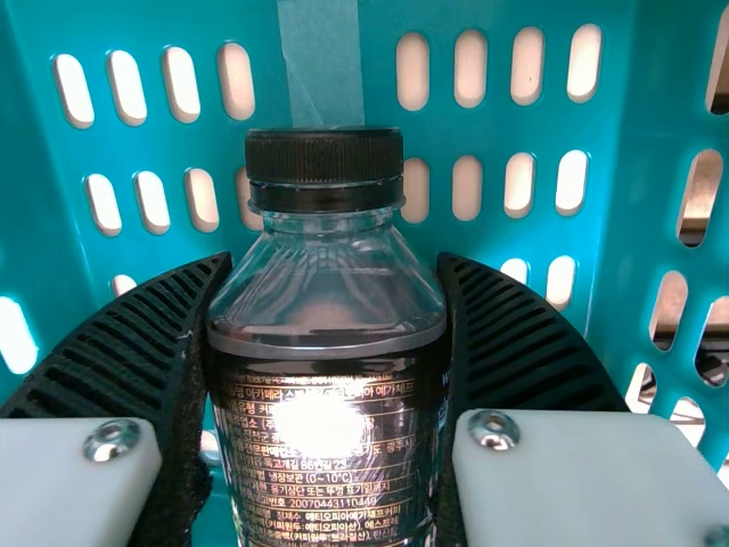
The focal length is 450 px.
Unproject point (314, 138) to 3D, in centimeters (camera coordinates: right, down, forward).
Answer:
(-1.1, -2.8, 9.7)

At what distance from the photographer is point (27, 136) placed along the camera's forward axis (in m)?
0.144

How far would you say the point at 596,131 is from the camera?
14.7 centimetres

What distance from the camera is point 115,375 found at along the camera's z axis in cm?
8.3

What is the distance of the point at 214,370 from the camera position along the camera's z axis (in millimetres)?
100

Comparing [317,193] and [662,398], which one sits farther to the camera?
[662,398]

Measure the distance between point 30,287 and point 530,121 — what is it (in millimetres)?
175

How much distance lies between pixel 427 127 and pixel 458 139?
0.037 feet

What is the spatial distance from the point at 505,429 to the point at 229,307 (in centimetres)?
6.5

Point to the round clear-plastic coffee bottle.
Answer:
(329, 386)

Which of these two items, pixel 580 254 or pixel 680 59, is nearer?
pixel 680 59

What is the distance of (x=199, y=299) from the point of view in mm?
109

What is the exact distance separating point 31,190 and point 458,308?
5.64 inches

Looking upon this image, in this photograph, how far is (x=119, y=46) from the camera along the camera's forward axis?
138 millimetres

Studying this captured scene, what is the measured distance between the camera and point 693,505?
0.185 ft

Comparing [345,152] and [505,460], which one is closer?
[505,460]

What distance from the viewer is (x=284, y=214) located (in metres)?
0.103

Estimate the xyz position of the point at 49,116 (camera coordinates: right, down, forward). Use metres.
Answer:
(-0.106, -0.050, 0.148)
